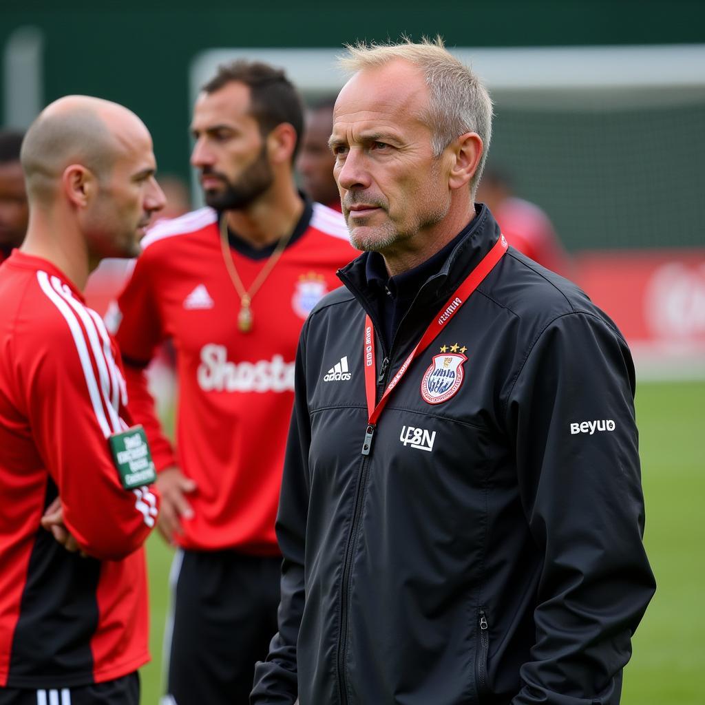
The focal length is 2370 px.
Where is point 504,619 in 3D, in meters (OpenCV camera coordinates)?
(0.31, 0.55, 4.88)

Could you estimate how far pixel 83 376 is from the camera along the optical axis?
21.3 feet

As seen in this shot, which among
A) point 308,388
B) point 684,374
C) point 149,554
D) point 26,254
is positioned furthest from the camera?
point 684,374

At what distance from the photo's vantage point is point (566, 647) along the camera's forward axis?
4.61 meters

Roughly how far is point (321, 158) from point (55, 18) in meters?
30.6

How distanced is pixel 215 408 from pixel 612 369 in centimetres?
393

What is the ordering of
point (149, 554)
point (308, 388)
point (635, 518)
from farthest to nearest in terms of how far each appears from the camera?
point (149, 554) > point (308, 388) > point (635, 518)

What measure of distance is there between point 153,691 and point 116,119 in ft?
18.0

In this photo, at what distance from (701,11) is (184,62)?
9505 millimetres

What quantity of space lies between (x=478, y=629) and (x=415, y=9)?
124 ft

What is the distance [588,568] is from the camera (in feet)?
15.2

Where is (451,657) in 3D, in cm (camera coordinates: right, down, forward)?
(20, 63, 488)

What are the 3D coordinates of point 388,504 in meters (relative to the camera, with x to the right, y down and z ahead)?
(0.08, 0.32, 5.05)

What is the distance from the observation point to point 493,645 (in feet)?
15.9

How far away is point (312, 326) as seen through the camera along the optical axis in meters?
6.09

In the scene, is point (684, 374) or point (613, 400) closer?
point (613, 400)

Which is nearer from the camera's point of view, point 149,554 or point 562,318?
point 562,318

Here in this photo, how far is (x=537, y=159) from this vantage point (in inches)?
1554

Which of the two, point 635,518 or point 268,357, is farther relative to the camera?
point 268,357

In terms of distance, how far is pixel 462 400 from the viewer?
4.98 metres

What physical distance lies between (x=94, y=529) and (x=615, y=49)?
35949mm

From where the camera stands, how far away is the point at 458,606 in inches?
193

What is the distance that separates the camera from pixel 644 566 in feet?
15.6
